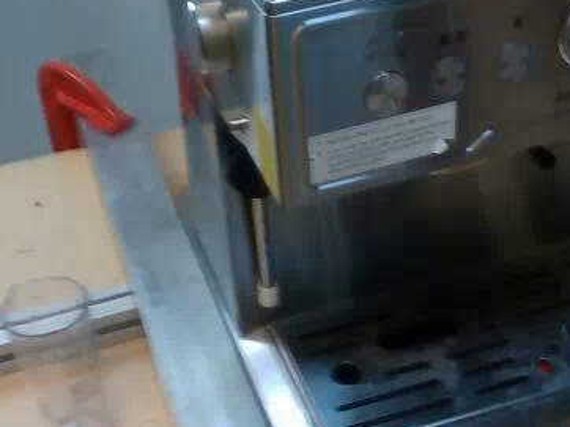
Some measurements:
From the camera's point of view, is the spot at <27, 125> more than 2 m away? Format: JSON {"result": false}
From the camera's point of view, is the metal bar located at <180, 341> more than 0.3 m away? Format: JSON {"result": true}
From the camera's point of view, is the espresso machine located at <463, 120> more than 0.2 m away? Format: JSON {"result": true}
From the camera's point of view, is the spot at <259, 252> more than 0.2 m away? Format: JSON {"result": true}
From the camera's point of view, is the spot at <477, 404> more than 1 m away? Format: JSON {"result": false}
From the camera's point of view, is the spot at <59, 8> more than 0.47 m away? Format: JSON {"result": true}
